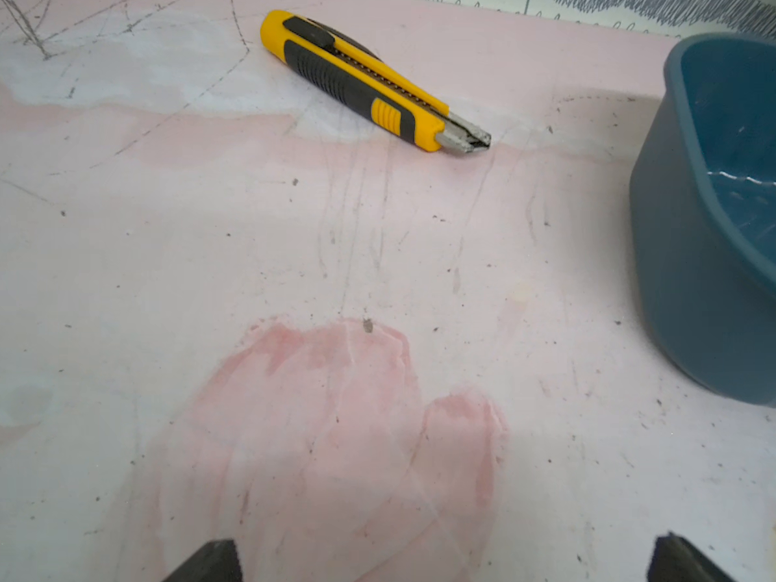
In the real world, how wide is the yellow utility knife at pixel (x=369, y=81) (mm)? 30
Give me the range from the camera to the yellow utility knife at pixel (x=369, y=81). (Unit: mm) 233
